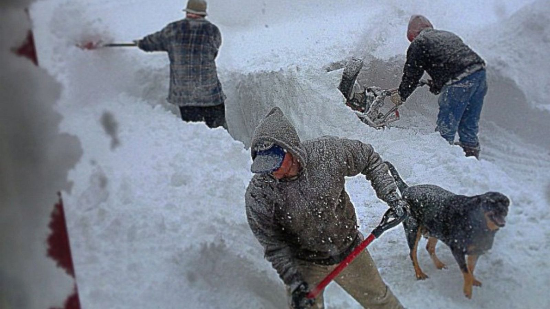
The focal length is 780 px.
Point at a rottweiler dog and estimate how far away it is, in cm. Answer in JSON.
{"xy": [451, 225], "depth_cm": 445.7}
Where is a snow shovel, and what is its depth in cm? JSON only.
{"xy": [375, 233], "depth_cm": 460.4}
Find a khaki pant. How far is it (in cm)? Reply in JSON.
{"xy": [352, 282], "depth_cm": 470.9}
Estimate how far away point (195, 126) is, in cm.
474.4
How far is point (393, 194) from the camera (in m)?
4.551
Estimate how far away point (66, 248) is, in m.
4.109
